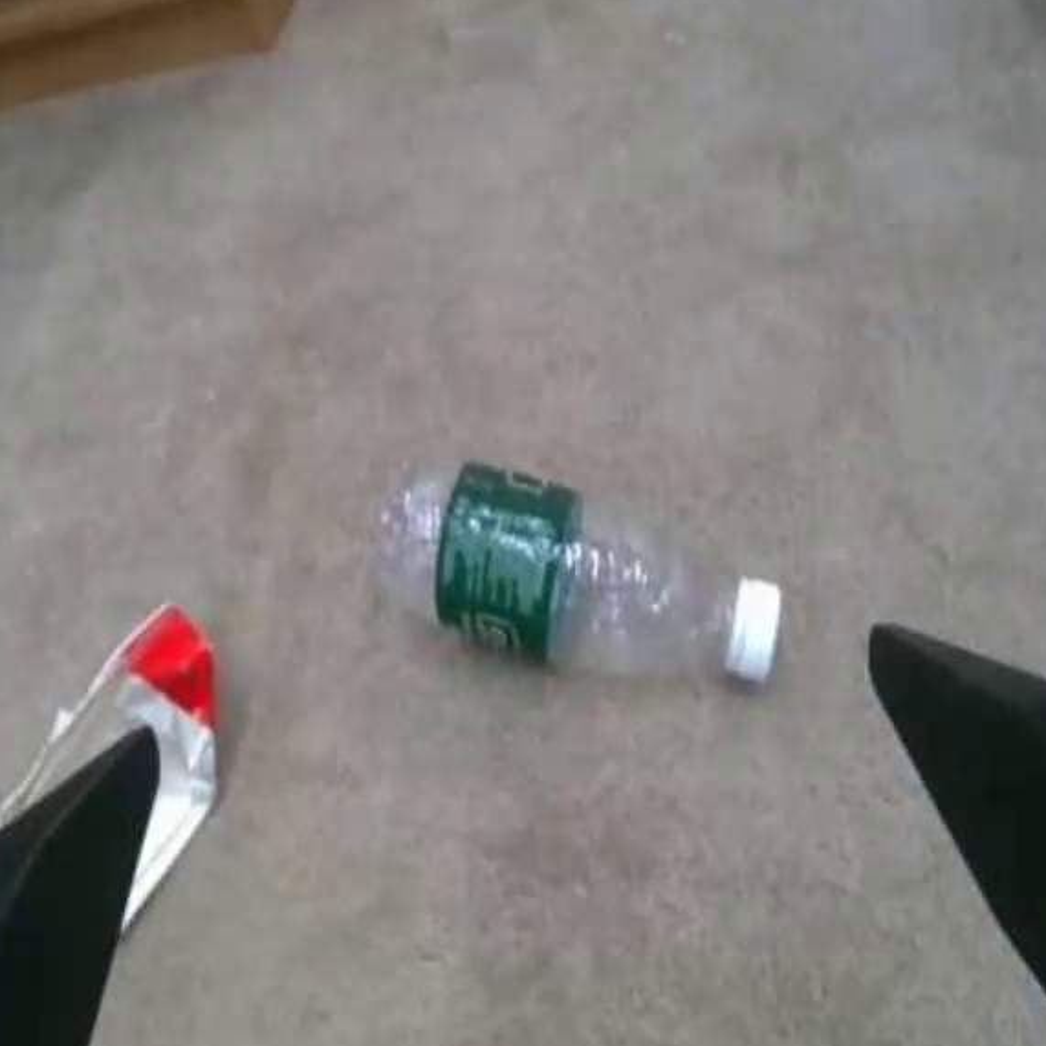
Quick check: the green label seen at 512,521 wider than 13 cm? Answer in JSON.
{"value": false}
